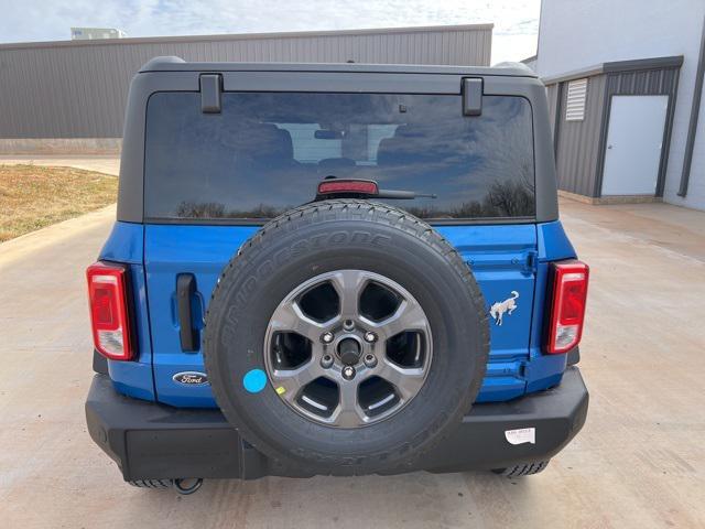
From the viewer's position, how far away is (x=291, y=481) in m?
2.65

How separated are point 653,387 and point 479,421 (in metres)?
2.33

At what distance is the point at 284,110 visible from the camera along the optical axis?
195cm

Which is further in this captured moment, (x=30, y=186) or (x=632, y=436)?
(x=30, y=186)

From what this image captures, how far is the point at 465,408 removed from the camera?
1767mm

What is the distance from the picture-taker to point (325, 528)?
233 centimetres

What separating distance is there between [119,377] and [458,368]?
1.33 meters

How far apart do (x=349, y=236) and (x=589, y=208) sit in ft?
37.2

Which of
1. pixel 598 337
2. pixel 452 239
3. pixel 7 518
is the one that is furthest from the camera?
pixel 598 337

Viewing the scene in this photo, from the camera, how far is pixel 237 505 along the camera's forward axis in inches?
97.7

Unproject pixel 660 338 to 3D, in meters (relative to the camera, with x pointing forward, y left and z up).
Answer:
(4.50, -2.67, -0.65)

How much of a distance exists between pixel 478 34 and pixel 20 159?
73.8ft

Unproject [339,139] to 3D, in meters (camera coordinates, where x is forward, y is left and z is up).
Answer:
(2.00, 0.05, 0.48)

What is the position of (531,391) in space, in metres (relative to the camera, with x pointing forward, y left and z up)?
(2.16, -0.74, -0.53)

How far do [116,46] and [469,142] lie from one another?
30.5 meters

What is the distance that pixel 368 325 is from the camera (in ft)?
5.54

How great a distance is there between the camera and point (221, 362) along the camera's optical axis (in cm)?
170

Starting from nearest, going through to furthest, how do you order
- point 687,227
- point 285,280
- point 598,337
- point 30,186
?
point 285,280 → point 598,337 → point 687,227 → point 30,186

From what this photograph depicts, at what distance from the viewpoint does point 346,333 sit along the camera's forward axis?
1.71 metres

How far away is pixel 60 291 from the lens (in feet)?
18.9

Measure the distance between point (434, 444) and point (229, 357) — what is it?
76 cm

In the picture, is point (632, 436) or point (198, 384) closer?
point (198, 384)

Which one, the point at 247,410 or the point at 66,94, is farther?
the point at 66,94
